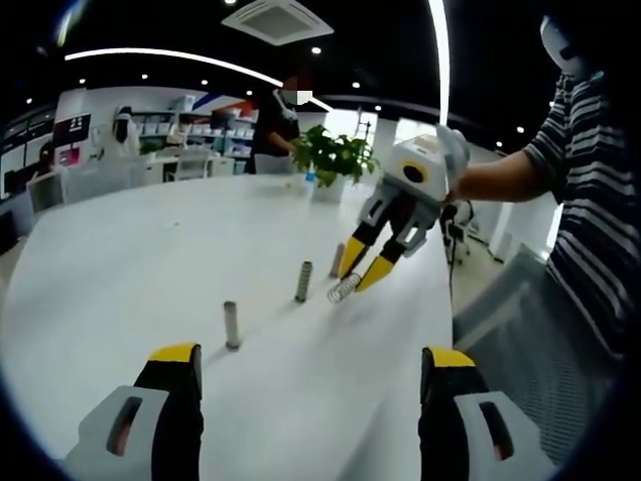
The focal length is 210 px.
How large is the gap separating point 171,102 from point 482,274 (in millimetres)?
6712

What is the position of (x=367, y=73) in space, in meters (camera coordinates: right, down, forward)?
(0.939, -3.328, 3.203)

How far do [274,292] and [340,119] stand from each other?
18.470 ft

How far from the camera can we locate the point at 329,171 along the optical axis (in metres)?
0.855

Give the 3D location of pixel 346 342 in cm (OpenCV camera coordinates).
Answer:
(3.0, 11.6, 22.3)

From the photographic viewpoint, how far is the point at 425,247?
59.6cm

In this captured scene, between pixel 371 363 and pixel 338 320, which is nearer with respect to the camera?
pixel 371 363

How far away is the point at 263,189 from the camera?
36.56 inches

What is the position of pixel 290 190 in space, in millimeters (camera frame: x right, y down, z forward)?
(-143, -244, 1008)

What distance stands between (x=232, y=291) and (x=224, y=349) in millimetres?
98

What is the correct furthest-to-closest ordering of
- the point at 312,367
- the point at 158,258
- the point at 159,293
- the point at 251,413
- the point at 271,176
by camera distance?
the point at 271,176 > the point at 158,258 > the point at 159,293 > the point at 312,367 > the point at 251,413

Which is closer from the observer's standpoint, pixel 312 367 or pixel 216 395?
pixel 216 395

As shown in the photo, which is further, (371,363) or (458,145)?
(371,363)

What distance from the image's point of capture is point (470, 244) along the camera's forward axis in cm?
401.8

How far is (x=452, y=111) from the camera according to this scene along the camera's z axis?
10.582 feet

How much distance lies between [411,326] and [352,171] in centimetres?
73.2

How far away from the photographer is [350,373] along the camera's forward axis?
18.2cm

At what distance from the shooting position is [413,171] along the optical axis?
18.9 centimetres

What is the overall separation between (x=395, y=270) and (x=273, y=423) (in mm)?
360

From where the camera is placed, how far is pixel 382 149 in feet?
15.462

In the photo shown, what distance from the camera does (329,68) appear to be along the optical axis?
10.819 feet

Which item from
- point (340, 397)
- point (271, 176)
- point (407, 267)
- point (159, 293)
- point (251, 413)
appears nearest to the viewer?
point (251, 413)

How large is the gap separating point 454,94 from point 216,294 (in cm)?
450.6
